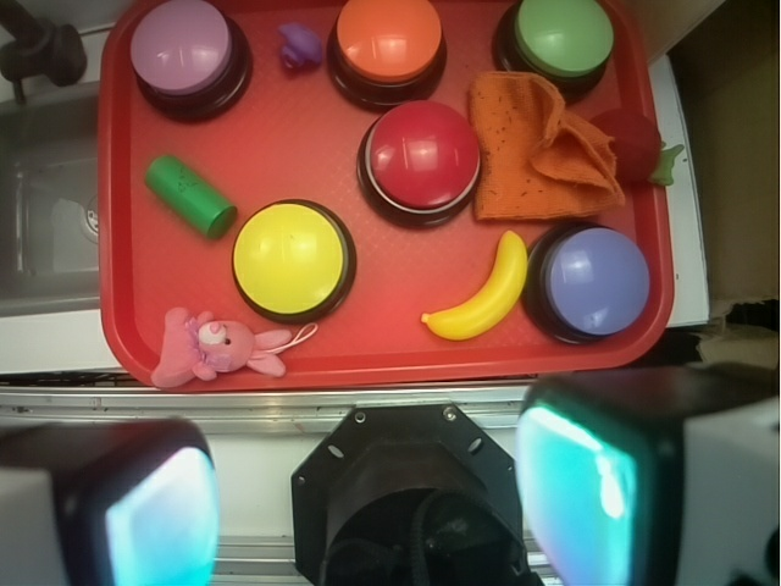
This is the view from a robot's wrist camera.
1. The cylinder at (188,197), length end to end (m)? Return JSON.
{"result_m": 0.065}
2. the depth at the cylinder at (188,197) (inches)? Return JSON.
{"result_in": 10.2}
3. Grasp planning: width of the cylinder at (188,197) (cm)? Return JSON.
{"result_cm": 3.0}
